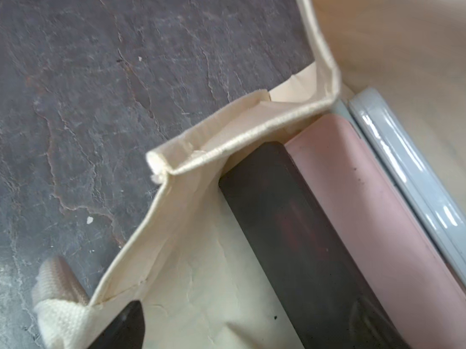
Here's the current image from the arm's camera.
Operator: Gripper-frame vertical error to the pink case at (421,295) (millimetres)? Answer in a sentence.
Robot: Go 105 millimeters down.
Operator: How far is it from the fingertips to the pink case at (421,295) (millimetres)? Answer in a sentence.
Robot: Distance is 200 millimeters.
